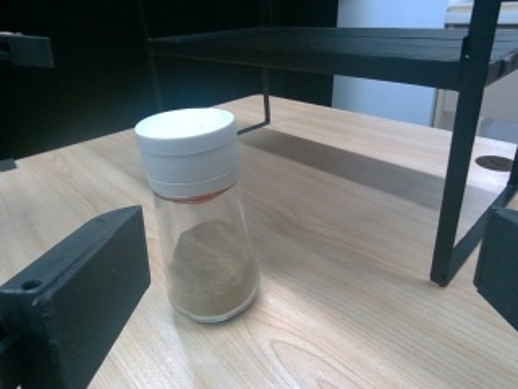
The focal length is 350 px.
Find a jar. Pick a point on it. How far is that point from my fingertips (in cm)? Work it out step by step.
Where the fingertips would meet: at (307, 215), depth ≈ 11.2 cm
Jar: at (199, 216), depth ≈ 20.5 cm
Forward = object depth − fingertip depth = 20.5 − 11.2 = 9.3 cm
Right of the fingertips ≈ -5.5 cm
Down from the fingertips ≈ 0.6 cm
Total distance = √(forward² + right² + down²) = √(9.3² + (-5.5)² + 0.6²) = 10.8 cm
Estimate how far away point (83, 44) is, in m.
1.22
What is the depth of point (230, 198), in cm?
21.2
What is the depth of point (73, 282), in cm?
6.6
